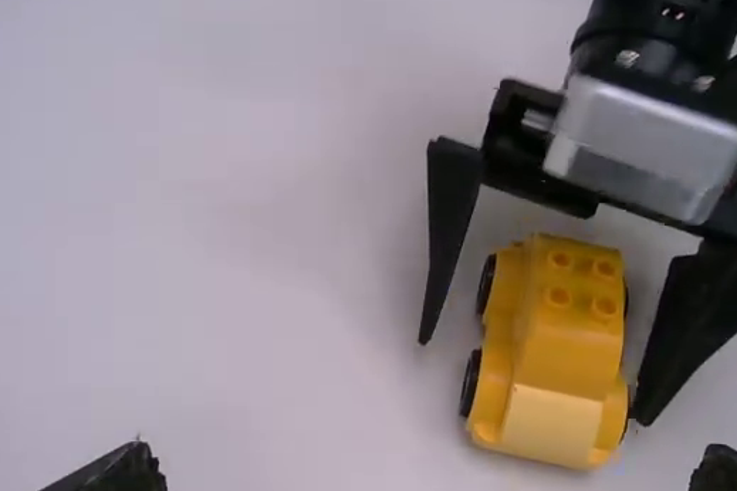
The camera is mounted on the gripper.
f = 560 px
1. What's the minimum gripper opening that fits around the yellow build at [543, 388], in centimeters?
approximately 5.1 cm
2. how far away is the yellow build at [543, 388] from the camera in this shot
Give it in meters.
approximately 0.194 m
